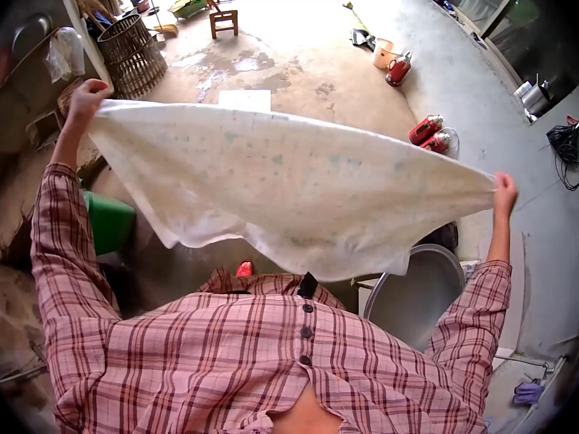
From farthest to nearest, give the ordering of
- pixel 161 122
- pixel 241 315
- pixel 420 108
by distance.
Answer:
pixel 420 108, pixel 161 122, pixel 241 315

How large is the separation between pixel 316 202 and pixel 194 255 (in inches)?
42.34

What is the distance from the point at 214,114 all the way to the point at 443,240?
1550 mm

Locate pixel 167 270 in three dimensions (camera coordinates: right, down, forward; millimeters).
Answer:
(-827, 373, 1323)

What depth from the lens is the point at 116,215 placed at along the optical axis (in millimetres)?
912

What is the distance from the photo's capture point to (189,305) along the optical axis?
0.776 ft

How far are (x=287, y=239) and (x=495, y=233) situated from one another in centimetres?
53.1

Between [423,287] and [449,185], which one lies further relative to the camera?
[423,287]

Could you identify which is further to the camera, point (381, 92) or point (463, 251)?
point (381, 92)

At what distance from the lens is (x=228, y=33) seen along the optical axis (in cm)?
174.6

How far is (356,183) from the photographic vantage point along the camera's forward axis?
0.385m

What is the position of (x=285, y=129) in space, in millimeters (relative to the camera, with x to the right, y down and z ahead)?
(-6, -130, 314)

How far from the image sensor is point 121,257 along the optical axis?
4.020ft

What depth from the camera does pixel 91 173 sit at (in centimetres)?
125.1

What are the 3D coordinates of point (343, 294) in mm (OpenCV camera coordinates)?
(351, 511, 1377)

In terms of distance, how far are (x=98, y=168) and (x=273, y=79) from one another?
168.0cm

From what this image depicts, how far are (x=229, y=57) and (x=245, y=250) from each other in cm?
179.9

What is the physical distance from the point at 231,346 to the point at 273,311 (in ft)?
0.204

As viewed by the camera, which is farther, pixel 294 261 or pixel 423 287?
pixel 423 287

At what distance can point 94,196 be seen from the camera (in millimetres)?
810

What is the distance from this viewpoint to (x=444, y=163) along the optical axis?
339 millimetres

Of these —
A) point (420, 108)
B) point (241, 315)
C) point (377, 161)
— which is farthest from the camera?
point (420, 108)

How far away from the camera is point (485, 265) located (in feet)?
1.022
